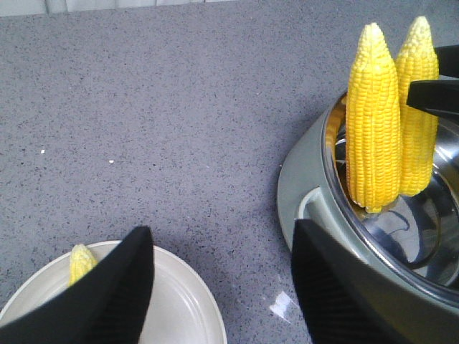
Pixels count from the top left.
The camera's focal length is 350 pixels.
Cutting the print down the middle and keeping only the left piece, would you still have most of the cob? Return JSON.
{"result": "no"}
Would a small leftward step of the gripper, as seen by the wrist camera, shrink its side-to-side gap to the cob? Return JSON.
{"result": "no"}
